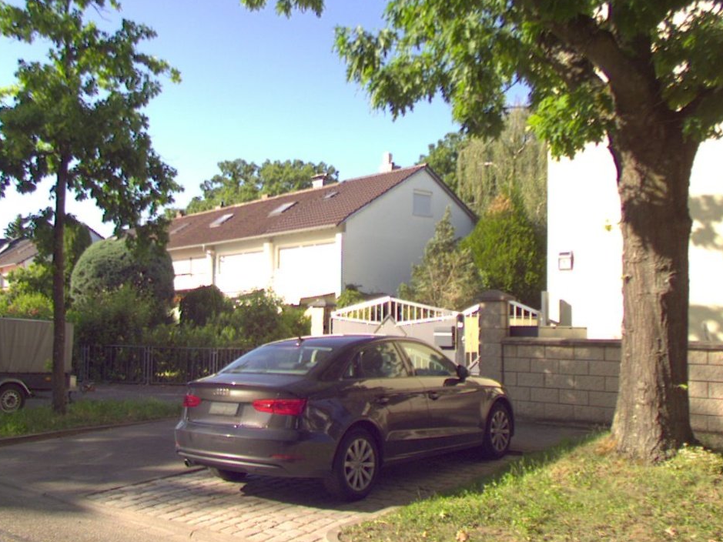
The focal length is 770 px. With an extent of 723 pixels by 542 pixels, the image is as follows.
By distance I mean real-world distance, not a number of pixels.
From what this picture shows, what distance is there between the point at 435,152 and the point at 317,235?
2601cm

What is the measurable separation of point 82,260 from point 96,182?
60.6 feet

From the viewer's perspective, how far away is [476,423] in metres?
8.40

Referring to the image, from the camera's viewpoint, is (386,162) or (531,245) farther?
(386,162)

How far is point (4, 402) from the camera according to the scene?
11854 millimetres

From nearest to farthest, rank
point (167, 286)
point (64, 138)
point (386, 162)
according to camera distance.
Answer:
point (64, 138)
point (167, 286)
point (386, 162)

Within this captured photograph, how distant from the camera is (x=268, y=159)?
240 ft

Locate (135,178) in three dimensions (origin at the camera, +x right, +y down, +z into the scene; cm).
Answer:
(-364, -144, 1202)

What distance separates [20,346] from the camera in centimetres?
1223

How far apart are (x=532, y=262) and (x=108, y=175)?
2167cm

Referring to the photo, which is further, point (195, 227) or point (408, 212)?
point (195, 227)

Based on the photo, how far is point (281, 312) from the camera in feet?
66.0

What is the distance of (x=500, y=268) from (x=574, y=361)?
19189 mm

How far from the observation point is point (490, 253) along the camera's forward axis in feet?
100

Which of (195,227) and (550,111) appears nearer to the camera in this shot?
(550,111)

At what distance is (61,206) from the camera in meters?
10.9

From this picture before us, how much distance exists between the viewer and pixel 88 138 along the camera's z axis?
9.43 m

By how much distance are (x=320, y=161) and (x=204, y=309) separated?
4847cm

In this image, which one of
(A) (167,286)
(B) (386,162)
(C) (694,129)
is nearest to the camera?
(C) (694,129)

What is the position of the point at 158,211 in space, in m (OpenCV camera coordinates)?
(-3.29, -0.95, 12.15)

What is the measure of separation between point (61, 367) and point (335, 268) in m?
21.1

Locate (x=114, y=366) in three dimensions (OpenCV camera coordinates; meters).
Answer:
(-6.20, 2.32, 18.61)

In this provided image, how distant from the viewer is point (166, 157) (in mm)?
12123
